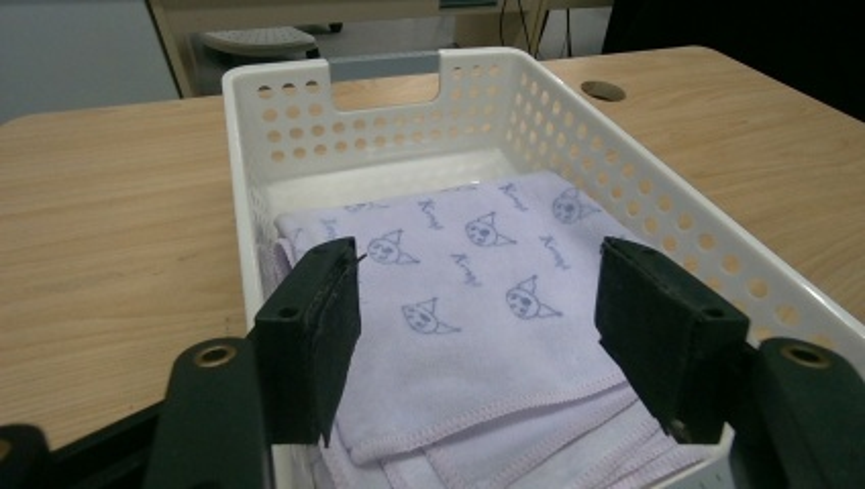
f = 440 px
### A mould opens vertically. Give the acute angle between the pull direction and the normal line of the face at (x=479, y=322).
8 degrees

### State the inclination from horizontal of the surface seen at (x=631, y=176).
87 degrees

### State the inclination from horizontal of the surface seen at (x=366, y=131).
84 degrees

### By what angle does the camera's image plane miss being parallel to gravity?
45 degrees

